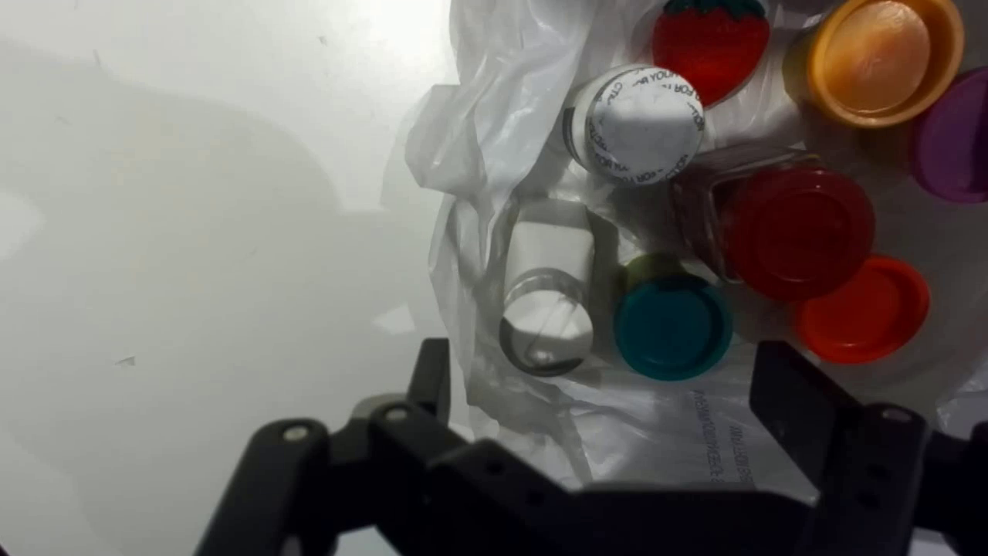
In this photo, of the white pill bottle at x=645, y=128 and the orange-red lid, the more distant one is the orange-red lid.
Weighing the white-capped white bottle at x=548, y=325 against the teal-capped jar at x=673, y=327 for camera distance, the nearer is the white-capped white bottle.
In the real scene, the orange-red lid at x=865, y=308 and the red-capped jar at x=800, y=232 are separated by 9 cm, point to point.
